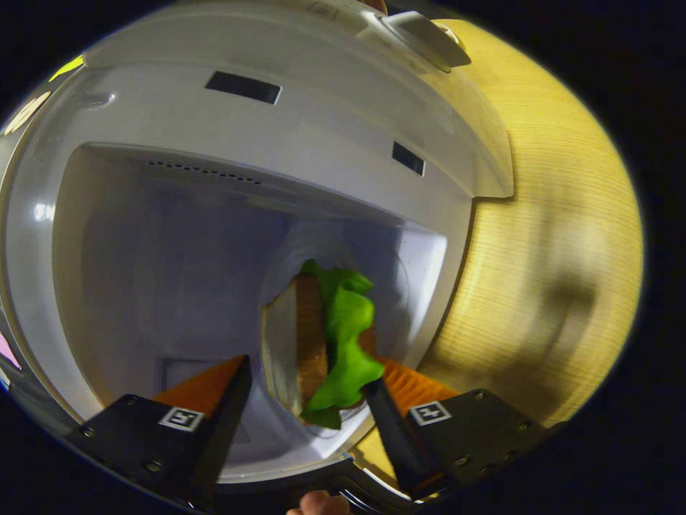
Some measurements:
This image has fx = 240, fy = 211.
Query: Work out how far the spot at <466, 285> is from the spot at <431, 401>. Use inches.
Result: ~3.8 inches
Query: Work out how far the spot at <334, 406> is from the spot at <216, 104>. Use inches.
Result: ~6.1 inches
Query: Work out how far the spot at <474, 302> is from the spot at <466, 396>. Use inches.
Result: ~3.3 inches
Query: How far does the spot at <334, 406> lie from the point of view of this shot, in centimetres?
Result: ~9.8 centimetres
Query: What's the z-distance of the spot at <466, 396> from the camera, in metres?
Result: ~0.071 metres
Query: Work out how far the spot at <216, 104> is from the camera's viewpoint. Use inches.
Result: ~1.8 inches
